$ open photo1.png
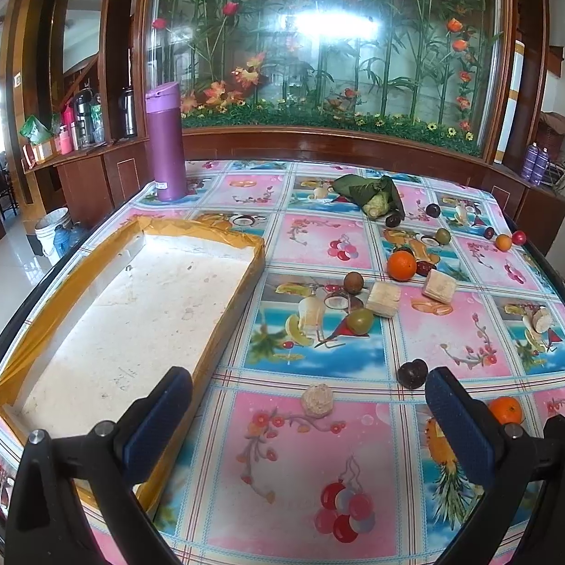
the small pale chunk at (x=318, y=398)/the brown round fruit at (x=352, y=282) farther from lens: the brown round fruit
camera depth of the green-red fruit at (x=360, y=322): 0.251m
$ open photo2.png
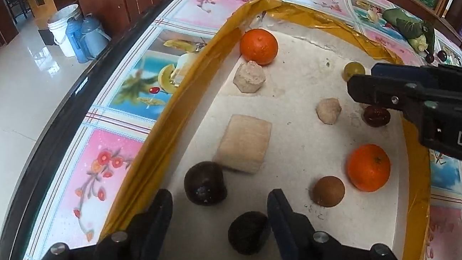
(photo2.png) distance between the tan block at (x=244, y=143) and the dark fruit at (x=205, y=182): 0.032m
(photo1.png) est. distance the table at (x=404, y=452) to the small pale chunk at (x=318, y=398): 0.079m
